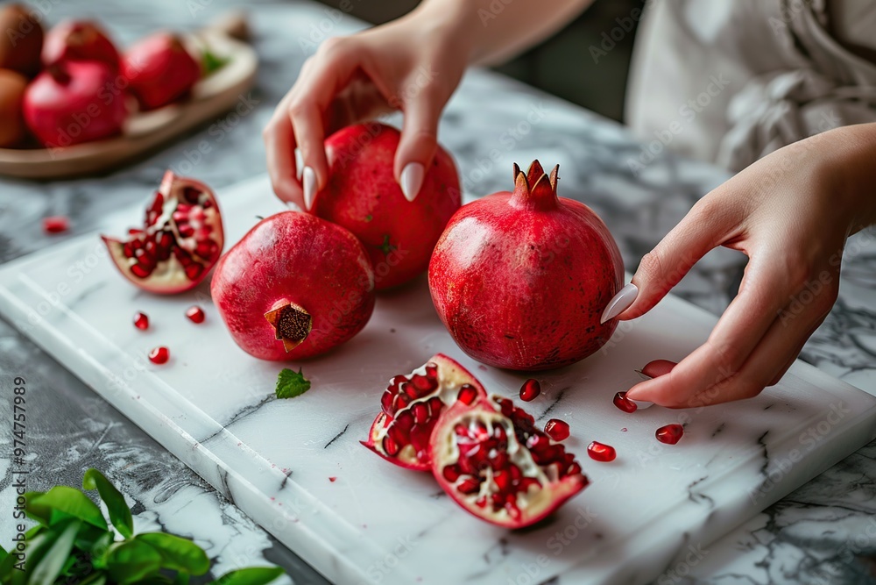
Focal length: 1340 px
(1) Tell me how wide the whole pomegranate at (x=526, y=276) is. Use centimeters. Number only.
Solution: 9.3
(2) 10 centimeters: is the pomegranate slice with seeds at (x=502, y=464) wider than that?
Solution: no
